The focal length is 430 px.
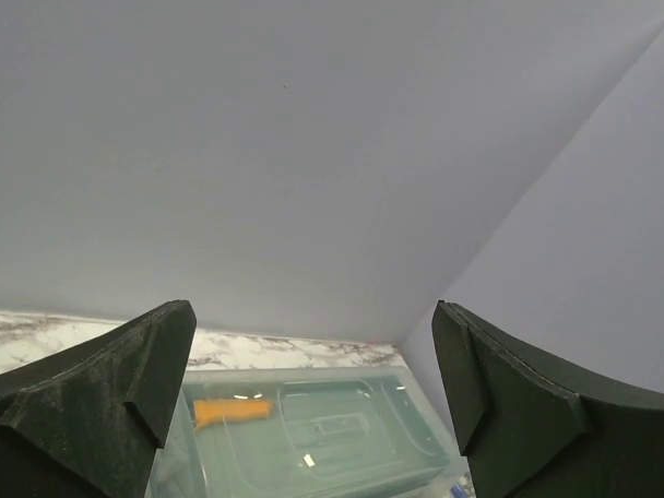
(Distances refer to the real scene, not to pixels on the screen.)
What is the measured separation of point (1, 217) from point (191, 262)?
27.4 centimetres

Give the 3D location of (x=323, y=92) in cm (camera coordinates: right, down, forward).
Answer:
(-1.2, -23.2, 63.8)

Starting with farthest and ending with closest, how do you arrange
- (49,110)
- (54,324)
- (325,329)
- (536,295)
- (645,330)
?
(325,329), (536,295), (645,330), (54,324), (49,110)

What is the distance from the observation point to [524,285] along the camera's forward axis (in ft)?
3.06

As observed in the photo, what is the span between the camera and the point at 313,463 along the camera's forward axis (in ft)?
1.61

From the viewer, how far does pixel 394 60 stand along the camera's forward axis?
64.8 centimetres

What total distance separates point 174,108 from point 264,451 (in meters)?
0.45

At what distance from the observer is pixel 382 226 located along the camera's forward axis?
2.827 ft

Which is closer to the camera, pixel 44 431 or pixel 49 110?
pixel 44 431

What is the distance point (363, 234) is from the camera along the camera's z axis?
854 mm

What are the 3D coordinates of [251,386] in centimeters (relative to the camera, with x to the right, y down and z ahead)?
(-10.2, 17.5, 54.1)

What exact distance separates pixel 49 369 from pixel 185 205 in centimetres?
61.9

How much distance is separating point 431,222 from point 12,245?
2.418 feet

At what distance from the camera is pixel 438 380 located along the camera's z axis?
1.06 metres

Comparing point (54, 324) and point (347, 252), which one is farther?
point (347, 252)

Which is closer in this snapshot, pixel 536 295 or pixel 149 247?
pixel 149 247

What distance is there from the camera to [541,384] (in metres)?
0.08

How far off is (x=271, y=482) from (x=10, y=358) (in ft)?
1.46

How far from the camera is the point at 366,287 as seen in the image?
0.97m

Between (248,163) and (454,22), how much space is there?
1.239 feet

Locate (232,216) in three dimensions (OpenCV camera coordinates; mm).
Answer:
(-167, -54, 717)

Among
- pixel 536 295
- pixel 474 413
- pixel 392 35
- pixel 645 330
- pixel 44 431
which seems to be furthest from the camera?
pixel 536 295

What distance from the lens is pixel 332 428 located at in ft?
1.79
